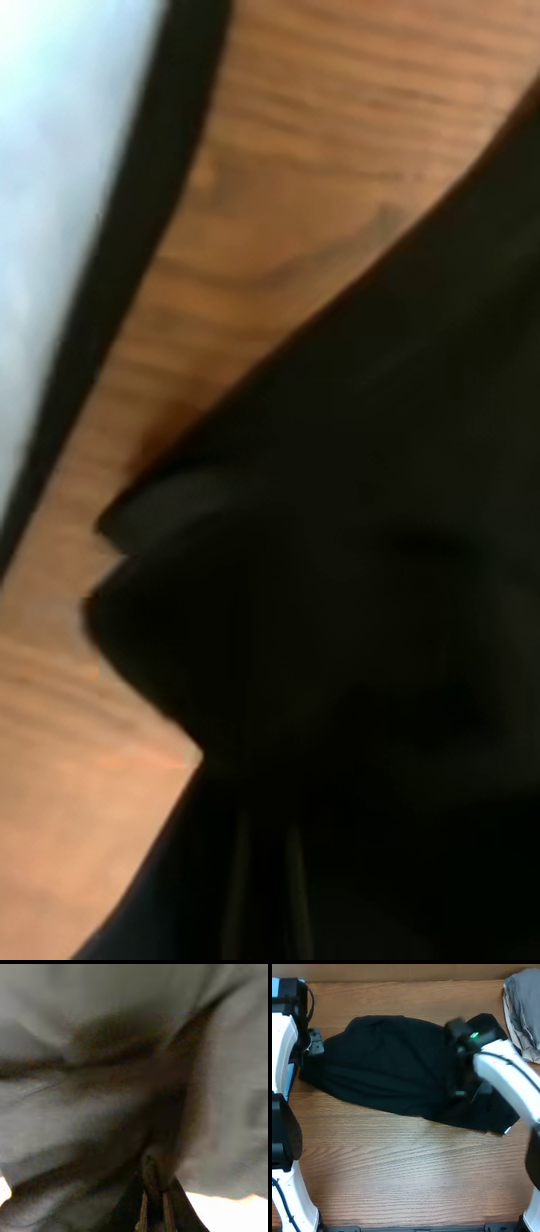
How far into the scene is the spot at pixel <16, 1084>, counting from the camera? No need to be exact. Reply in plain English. About 7 inches.
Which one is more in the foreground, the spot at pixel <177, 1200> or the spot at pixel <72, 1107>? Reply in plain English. The spot at pixel <177, 1200> is closer.
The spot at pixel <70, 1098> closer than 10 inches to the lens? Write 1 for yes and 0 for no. 1
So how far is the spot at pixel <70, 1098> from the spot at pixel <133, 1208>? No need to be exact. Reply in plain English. Looks like 4 inches.
